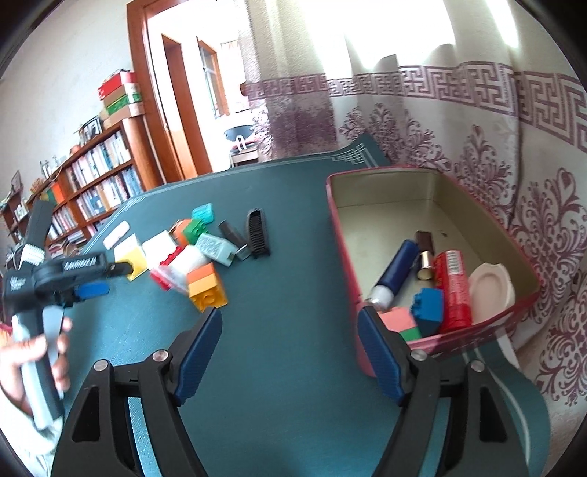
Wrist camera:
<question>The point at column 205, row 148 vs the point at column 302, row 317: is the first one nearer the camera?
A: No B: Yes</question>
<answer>A</answer>
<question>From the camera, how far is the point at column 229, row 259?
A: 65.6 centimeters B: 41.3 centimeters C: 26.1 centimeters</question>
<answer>C</answer>
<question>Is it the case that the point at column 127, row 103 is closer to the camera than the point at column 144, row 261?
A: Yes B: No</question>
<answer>B</answer>
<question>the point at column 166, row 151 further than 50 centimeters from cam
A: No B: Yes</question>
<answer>B</answer>
